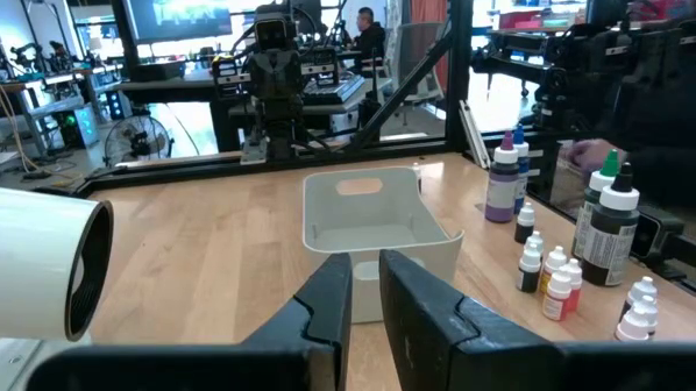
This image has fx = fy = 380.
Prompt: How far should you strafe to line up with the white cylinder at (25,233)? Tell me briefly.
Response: Roughly 8.4 inches left for the white cylinder at (25,233).

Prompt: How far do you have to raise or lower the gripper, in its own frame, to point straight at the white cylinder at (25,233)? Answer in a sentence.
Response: The up/down offset of the white cylinder at (25,233) from the tool axis, in the tool frame, is 2.2 inches down.

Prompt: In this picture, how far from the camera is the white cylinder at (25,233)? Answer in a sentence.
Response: It's 9.9 inches away.

